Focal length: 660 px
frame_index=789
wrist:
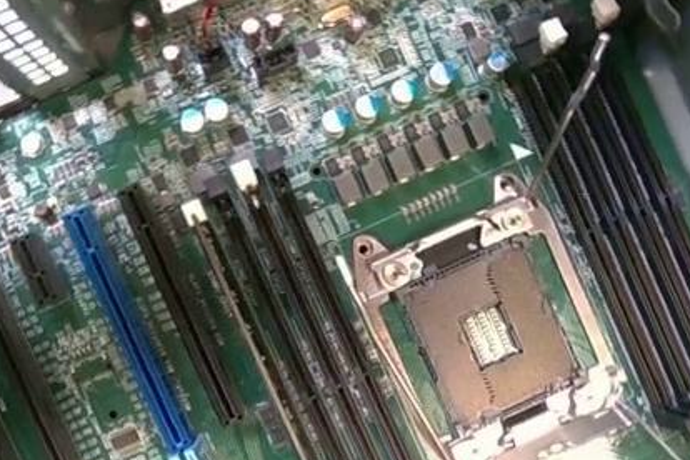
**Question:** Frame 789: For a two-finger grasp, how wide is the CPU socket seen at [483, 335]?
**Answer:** 3 inches

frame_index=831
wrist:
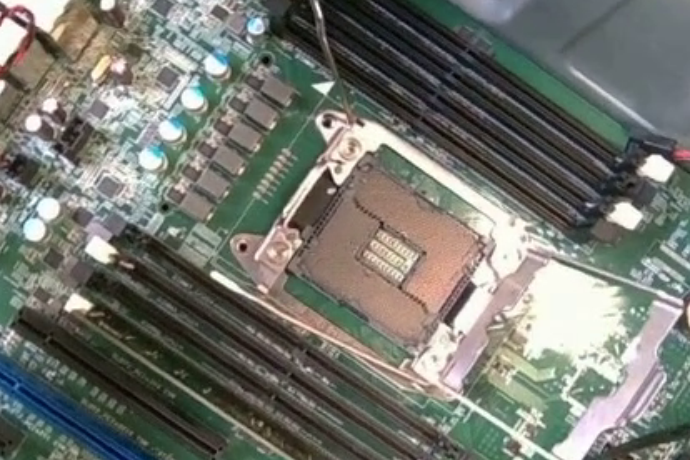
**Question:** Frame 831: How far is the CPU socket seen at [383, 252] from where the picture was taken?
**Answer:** 10 inches

